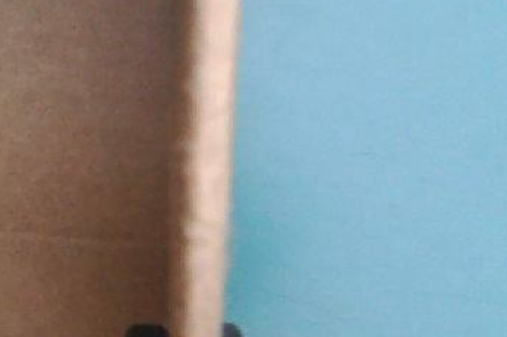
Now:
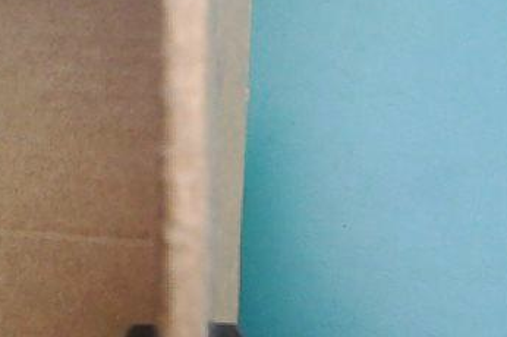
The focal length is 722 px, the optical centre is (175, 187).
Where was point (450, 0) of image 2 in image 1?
out of view
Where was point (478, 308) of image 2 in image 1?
[300, 155]
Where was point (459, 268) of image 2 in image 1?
[280, 106]
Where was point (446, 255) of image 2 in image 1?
[265, 90]
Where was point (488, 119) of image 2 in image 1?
out of view
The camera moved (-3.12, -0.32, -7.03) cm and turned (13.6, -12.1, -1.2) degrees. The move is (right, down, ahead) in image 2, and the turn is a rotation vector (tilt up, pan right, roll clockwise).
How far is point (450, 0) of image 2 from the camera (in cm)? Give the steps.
In image 1: out of view, so can't triangulate
Estimated depth ≈ 29.1 cm
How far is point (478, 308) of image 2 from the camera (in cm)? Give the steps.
In image 1: (300, 155)
Lens distortion: small
Without the rotation = (300, 155) rotated by (-13.6, 12.1, 1.2) degrees = (469, 337)
Parallax in y = 337 − 308 = 29 px
Pixels from centre = 337 − 187 = 150 px
Depth = (focal length × move down − pixels from centre × move ahead) / parallax = (722 × (-0.32) − 150 × (-7.03)) / 29 = (-231.04 − (-1054.5)) / 29 = 823.46 / 29 = 28.4 cm
